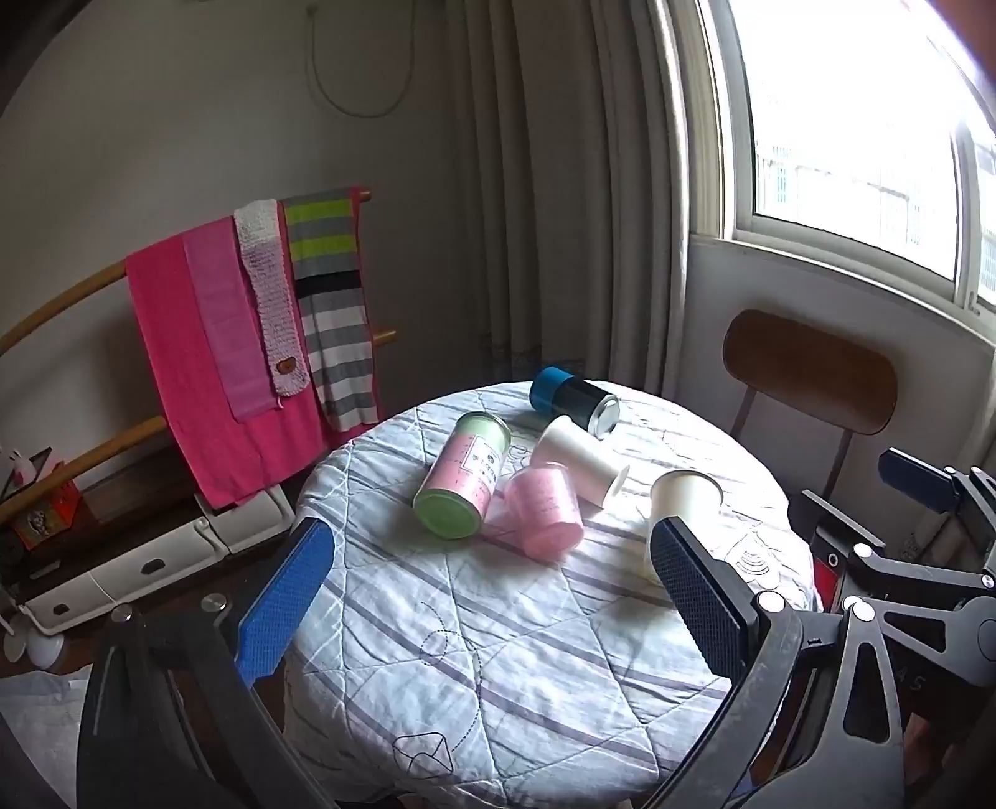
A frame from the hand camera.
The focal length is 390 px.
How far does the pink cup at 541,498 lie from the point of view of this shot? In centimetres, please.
Somewhere near 32.4 cm.
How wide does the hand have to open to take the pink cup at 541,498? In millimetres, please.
Maybe 55 mm.
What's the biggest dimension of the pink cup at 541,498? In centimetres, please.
Probably 8.6 cm.
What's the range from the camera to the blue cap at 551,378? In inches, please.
Close to 20.0 in.
